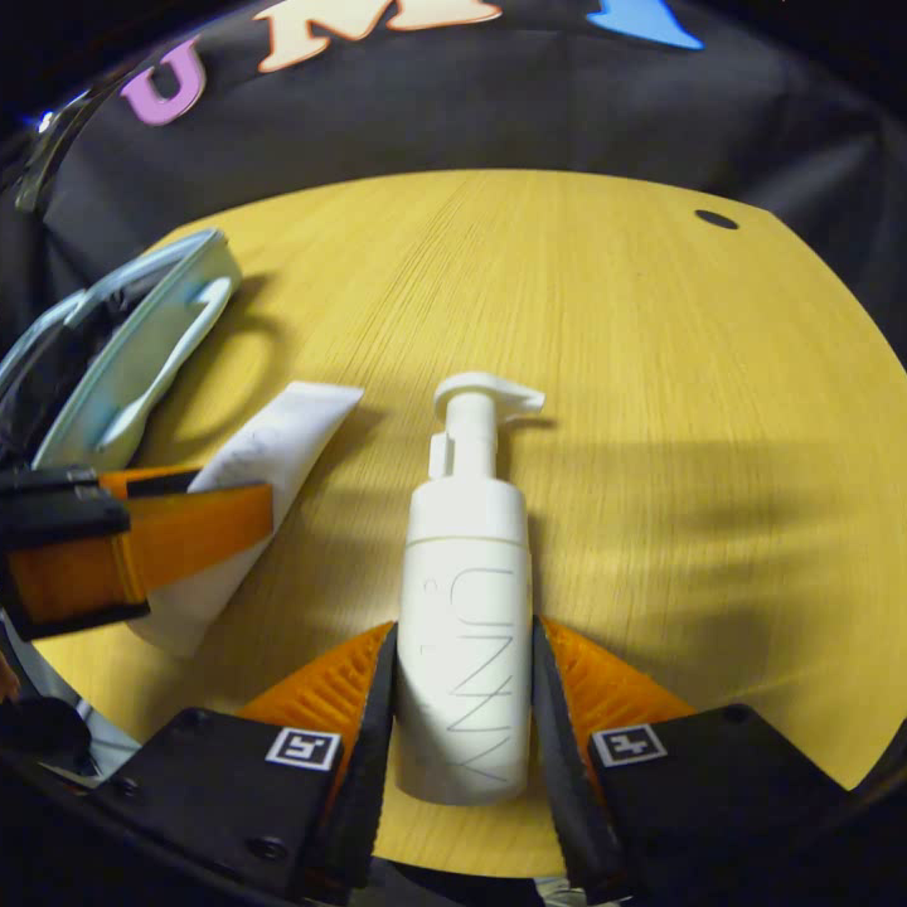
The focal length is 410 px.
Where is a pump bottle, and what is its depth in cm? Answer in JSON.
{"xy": [462, 587], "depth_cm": 12.0}
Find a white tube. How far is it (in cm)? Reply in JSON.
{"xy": [272, 451], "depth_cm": 18.1}
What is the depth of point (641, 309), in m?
0.257
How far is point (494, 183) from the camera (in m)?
0.432
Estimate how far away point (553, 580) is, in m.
0.165
